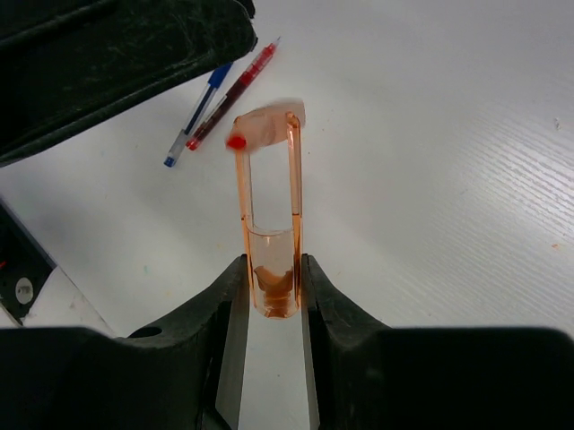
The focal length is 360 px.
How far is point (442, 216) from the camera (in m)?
0.235
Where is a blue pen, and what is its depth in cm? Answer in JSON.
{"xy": [168, 163], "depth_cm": 32.6}
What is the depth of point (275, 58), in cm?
29.4
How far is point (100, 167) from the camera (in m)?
0.370
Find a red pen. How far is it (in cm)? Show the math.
Location: (247, 76)
Edge pixels: (188, 148), (280, 38)
Apparent span = sqrt((280 - 188)^2 + (148 - 38)^2) = 143 px
True span ≈ 12.3 cm
Depth = focal length * true span / apparent span = 360 * 12.3 / 143 = 31.0 cm
